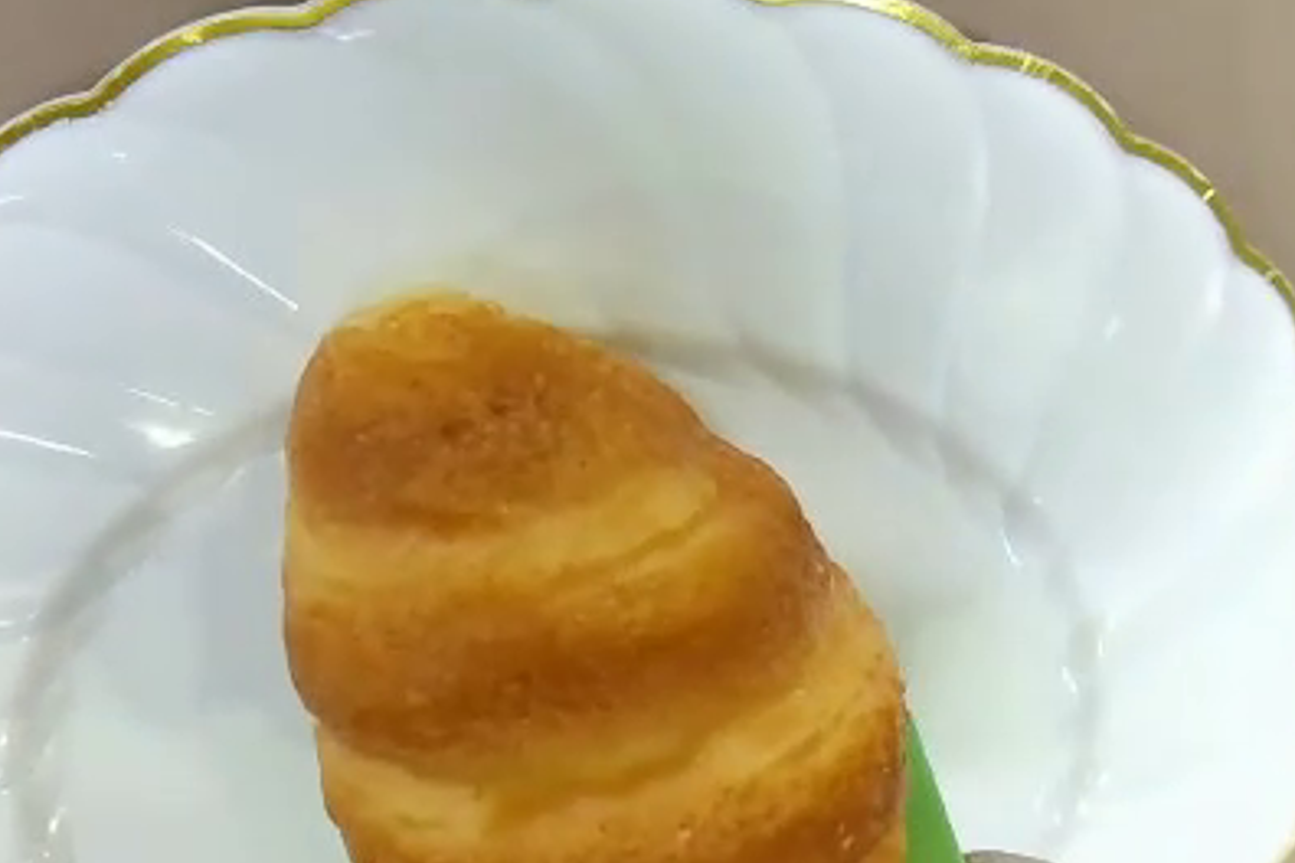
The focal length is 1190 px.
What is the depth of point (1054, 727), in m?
0.146
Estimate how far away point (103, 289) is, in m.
0.107
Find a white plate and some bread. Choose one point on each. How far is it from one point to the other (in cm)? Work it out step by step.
White plate: pixel (106, 426), depth ≈ 11.5 cm
Bread: pixel (593, 733), depth ≈ 9.8 cm
Gap across the image ≈ 5.6 cm
Depth gap = 11.5 - 9.8 = 1.7 cm
Straight-line distance = sqrt(gap across the image^2 + depth gap^2) = sqrt(5.6^2 + 1.7^2) = 5.9 cm
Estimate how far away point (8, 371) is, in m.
0.110
